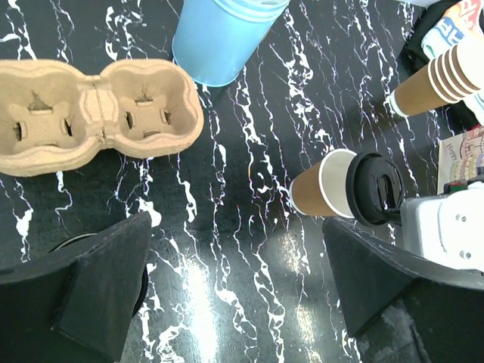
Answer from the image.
Q1. Does the left half of the photo contain less or more of the black lid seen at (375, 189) than the right half?
A1. less

Q2. If the robot must leave behind whichever item appears nearer the bottom of the photo, which of the black lid or the brown cup carrier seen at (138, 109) does it take?
A2. the brown cup carrier

Q3. To guide a person at the camera from the black lid to the brown cup carrier, do I say go right or left?
A3. left

Q4. From the camera's view, which side of the gripper is the brown cup carrier on, right or left?
A4. left

Q5. With a gradient filter shading the upper part of the frame, which of the black lid or the brown cup carrier receives heavier shading?
A5. the brown cup carrier

